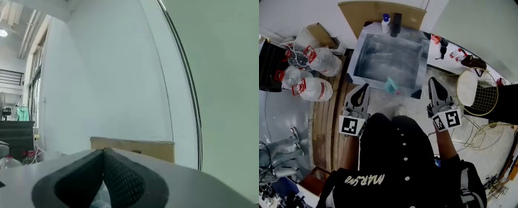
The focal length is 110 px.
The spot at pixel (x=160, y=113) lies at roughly 60.2 centimetres from the camera.
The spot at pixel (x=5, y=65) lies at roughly 317.3 centimetres from the camera.
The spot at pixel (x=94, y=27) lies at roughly 95.0 centimetres from the camera.
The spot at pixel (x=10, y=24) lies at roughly 263.5 centimetres from the camera.
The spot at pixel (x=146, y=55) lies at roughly 65.3 centimetres from the camera.
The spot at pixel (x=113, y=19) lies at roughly 81.1 centimetres from the camera.
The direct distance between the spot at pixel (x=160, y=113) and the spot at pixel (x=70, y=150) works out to 108.6 centimetres.
